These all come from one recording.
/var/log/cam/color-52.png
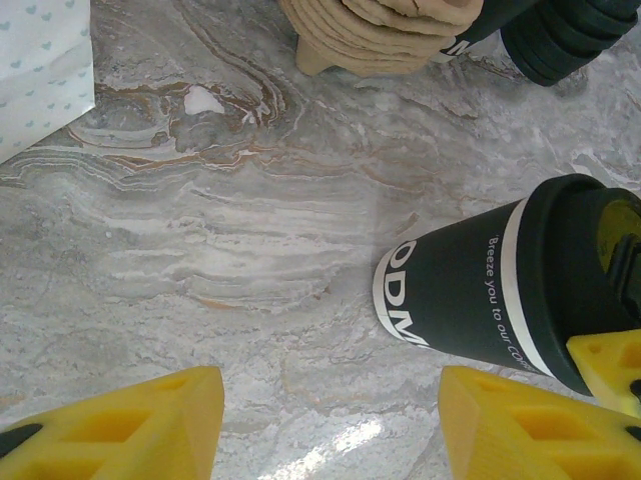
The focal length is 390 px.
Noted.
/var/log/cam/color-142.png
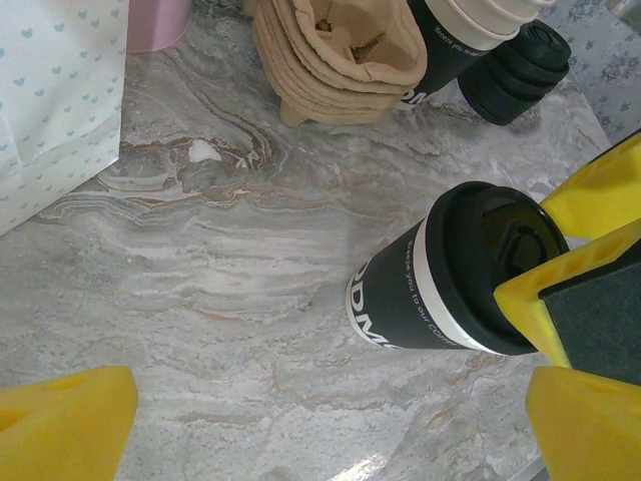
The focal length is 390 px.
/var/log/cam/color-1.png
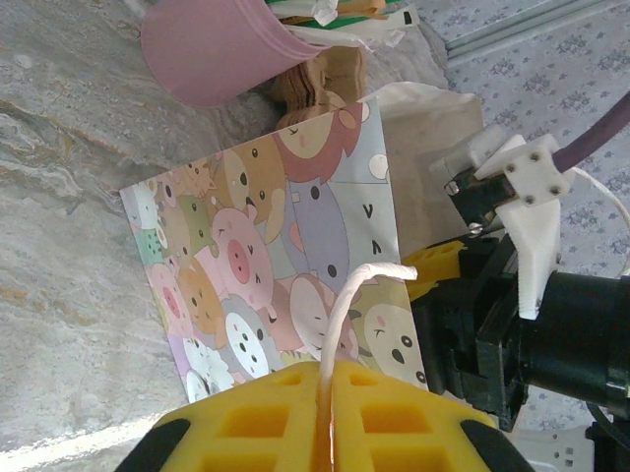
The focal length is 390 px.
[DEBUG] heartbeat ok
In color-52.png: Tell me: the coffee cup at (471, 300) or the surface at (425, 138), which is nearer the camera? the coffee cup at (471, 300)
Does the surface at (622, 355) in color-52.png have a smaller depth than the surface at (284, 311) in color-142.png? yes
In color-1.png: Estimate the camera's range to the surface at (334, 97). 16.6 inches
